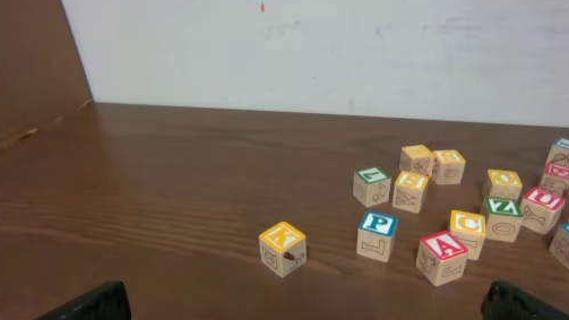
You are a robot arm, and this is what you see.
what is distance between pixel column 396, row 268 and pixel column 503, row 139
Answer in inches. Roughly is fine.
13 in
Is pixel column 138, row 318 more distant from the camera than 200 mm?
yes
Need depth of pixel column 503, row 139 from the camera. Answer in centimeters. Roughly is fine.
51 cm
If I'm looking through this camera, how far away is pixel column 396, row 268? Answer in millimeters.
317 mm
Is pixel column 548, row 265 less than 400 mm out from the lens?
yes
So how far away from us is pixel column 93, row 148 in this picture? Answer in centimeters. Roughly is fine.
55 cm
